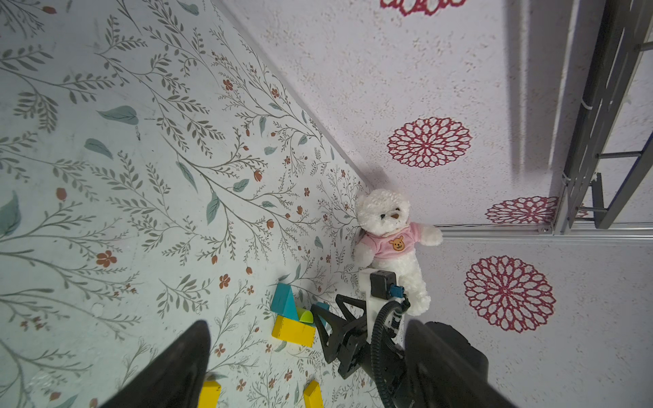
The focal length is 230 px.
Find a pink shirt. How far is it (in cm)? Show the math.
Position in the image: (393, 245)
Edge pixels: (370, 247), (420, 236)
Size in the image = √((420 - 370)² + (247 - 236)²) = 51 px
Real size ≈ 13.2 cm
Depth = focal length · real size / size in the image = 230 · 13.2 / 51 = 59.5 cm
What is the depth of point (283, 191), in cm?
39.9
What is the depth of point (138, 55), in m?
0.254
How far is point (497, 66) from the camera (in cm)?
35.1
